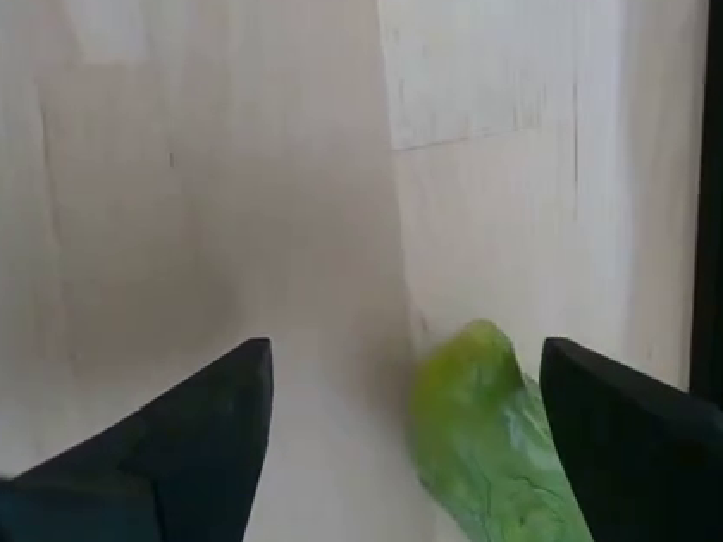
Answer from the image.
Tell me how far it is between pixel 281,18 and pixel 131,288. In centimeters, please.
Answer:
6.1
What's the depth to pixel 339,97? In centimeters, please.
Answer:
11.9
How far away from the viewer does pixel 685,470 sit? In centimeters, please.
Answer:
6.7
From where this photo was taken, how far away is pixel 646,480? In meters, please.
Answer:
0.075
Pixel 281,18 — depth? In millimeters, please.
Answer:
111
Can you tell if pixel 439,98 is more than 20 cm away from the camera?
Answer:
No.
